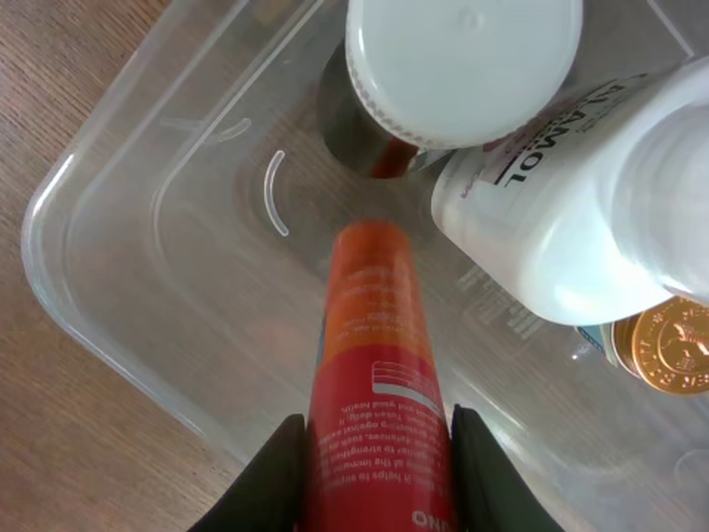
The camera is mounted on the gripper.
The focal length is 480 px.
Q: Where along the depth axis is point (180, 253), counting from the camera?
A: 7.3 in
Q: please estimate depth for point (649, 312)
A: 5.4 in
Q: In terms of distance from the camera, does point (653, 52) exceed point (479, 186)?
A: Yes
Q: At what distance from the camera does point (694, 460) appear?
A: 8.5 in
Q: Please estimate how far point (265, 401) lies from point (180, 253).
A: 2.8 in
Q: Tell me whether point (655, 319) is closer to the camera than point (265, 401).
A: Yes
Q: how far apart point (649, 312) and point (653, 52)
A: 3.8 in
